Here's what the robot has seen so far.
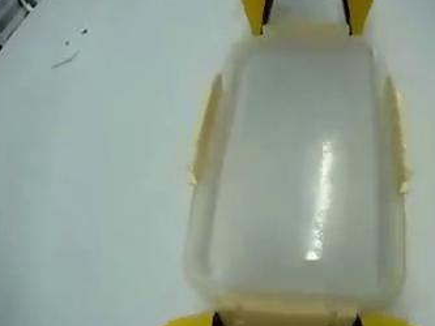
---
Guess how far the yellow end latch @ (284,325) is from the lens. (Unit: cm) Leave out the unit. 10.7
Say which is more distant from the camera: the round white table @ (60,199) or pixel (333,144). round white table @ (60,199)
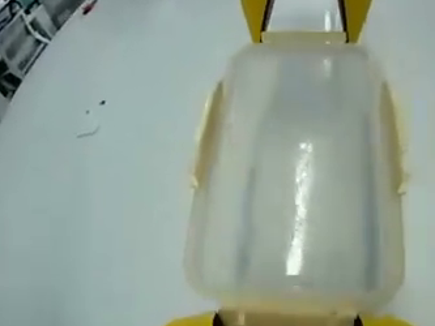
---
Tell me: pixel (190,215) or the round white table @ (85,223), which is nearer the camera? pixel (190,215)
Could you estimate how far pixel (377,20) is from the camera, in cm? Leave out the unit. 30.4
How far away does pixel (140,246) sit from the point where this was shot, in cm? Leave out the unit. 27.2
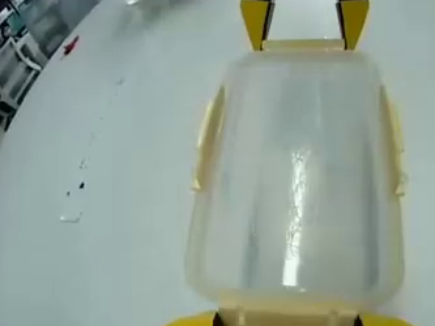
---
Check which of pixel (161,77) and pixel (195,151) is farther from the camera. pixel (161,77)
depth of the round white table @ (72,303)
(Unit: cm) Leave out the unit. 30.1
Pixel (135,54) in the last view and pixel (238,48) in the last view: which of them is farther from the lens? pixel (135,54) in the last view
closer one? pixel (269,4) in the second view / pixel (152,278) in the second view pixel (269,4) in the second view
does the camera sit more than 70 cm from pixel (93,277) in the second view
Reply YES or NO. NO
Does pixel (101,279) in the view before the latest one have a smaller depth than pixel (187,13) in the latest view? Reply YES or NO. YES
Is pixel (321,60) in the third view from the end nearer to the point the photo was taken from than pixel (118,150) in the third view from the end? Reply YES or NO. YES
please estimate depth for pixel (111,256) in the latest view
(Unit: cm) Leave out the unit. 30.7
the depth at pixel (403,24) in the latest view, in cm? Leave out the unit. 31.8
